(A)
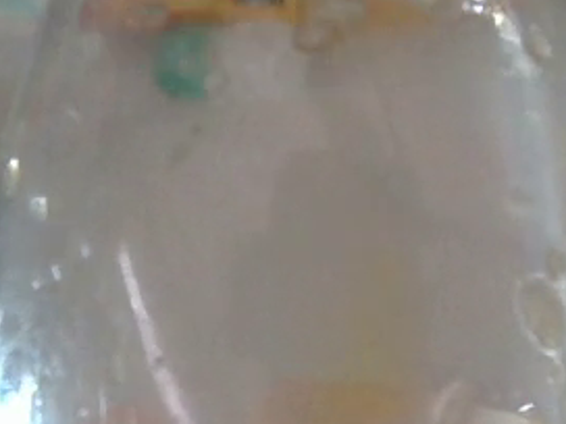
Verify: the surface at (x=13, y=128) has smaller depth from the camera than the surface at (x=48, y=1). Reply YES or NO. NO
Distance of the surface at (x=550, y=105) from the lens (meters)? Roughly 0.274 m.
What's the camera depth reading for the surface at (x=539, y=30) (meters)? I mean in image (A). 0.284 m from the camera.
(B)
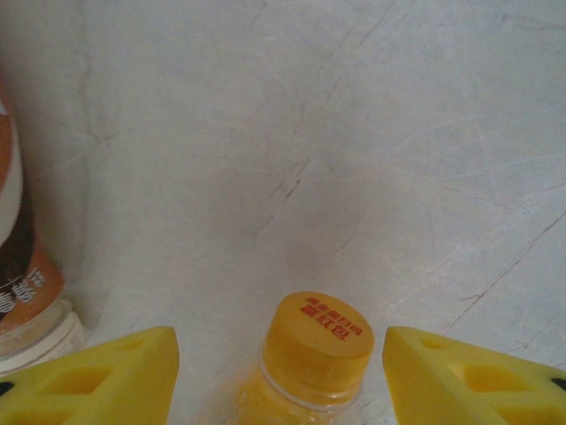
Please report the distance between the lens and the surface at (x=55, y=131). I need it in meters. The camera is 0.123 m from the surface at (x=55, y=131).
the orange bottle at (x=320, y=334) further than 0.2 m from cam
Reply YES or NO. NO
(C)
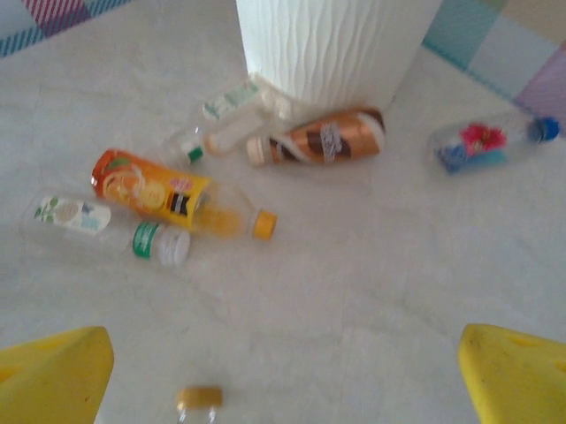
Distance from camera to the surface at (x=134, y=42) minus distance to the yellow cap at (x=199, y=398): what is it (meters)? 0.246 m behind.
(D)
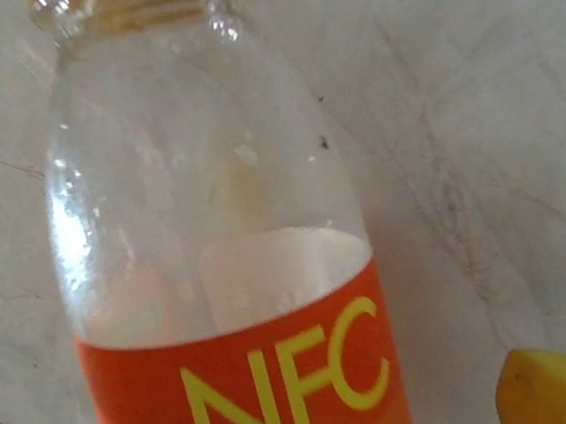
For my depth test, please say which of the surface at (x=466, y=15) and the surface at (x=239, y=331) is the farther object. It's the surface at (x=466, y=15).
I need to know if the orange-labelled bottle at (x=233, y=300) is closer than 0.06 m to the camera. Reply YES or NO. NO
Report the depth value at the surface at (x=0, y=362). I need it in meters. Close to 0.156 m.
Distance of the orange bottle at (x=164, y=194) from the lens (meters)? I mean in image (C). 0.358 m, roughly.
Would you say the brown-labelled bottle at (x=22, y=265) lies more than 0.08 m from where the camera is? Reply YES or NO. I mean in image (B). YES
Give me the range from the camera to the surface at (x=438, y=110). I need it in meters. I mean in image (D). Maybe 0.115 m.
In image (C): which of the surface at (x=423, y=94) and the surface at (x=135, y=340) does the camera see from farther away The surface at (x=423, y=94) is farther.
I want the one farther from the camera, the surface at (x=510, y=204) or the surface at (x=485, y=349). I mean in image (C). The more distant is the surface at (x=510, y=204).
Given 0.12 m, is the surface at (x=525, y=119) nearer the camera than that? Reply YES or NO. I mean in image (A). NO
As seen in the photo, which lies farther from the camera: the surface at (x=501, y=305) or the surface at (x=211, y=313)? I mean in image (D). The surface at (x=501, y=305) is more distant.
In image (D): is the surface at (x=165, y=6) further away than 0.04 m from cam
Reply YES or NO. YES
